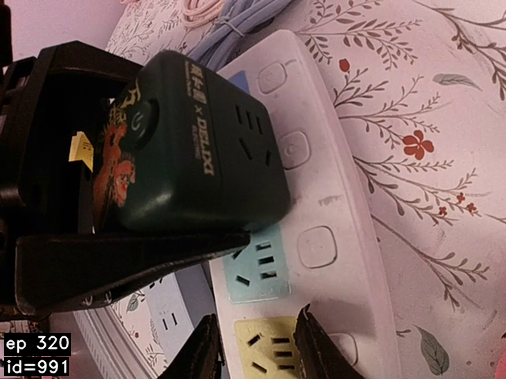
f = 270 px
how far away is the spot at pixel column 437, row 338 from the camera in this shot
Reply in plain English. The spot at pixel column 437, row 338 has a depth from the camera of 85 mm.
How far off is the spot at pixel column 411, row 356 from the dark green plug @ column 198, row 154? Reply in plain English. As the crow flies, the dark green plug @ column 198, row 154 to the spot at pixel column 411, row 356 is 121 mm.
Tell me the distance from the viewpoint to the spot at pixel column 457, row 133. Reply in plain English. The spot at pixel column 457, row 133 has a depth from the camera of 95 mm.
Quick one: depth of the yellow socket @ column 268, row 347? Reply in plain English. The estimated depth of the yellow socket @ column 268, row 347 from the camera is 102 mm.
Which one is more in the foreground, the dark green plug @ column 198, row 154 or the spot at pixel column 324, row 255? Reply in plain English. Comparing the dark green plug @ column 198, row 154 and the spot at pixel column 324, row 255, the smaller distance from the camera belongs to the dark green plug @ column 198, row 154.
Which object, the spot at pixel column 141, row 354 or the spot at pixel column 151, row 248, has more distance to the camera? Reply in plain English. Given the spot at pixel column 141, row 354 and the spot at pixel column 151, row 248, the farther one from the lens is the spot at pixel column 141, row 354.
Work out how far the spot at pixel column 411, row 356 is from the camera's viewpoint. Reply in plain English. Relative to the camera, the spot at pixel column 411, row 356 sits at a depth of 90 mm.
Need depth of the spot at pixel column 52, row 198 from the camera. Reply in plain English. The depth at the spot at pixel column 52, row 198 is 87 mm.
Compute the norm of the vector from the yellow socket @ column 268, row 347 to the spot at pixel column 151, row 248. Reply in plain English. A straight line from the yellow socket @ column 268, row 347 to the spot at pixel column 151, row 248 would be 69 mm long.
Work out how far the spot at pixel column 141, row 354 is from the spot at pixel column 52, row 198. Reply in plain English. The spot at pixel column 141, row 354 and the spot at pixel column 52, row 198 sit about 205 mm from each other.
